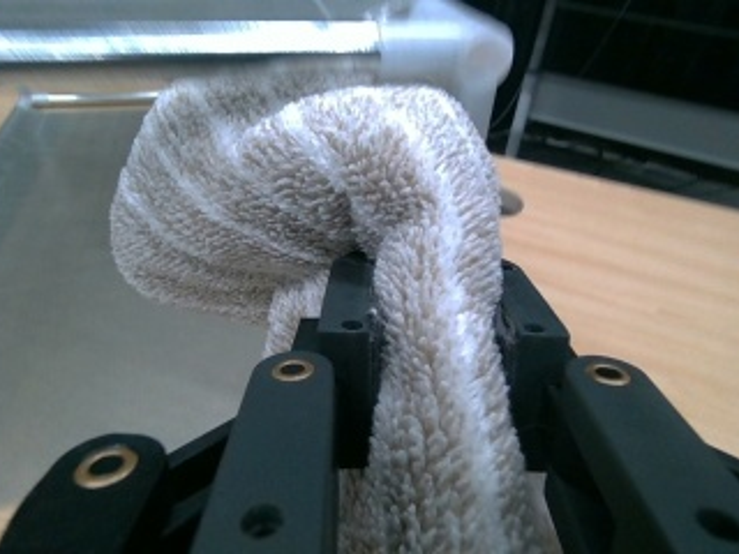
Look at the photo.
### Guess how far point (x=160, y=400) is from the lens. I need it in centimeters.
25.7 cm

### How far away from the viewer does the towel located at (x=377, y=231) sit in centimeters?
9.5 cm

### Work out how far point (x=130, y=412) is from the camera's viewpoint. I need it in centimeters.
25.0 cm

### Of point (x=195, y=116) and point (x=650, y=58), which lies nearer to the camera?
point (x=195, y=116)

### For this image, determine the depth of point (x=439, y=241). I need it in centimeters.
8.8 cm

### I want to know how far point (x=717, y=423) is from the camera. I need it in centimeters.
25.9 cm

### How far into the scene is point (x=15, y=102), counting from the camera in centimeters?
52.8 cm

